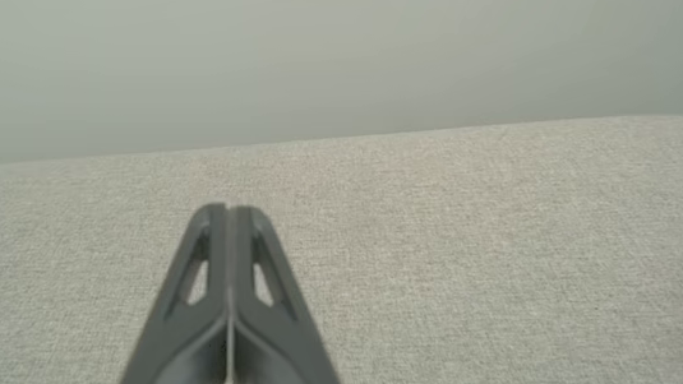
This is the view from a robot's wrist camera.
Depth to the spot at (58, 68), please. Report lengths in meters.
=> 0.646m, roughly.
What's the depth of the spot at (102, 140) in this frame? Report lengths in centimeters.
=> The spot at (102, 140) sits about 69.8cm away.
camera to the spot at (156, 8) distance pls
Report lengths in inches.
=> The spot at (156, 8) sits about 24.1in away.
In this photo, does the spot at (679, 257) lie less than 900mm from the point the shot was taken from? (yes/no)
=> Yes
